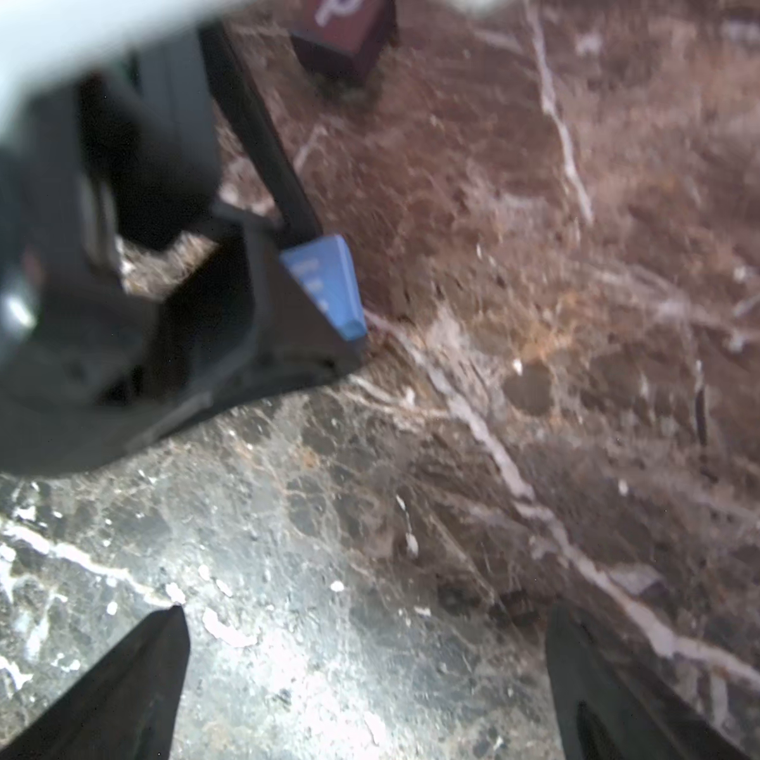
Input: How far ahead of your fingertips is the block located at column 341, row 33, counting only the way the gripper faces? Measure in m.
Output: 0.131 metres.
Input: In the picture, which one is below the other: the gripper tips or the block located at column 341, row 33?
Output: The gripper tips.
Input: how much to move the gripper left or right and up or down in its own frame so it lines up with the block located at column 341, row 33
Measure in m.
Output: 0.008 metres to the left, then 0.127 metres up.
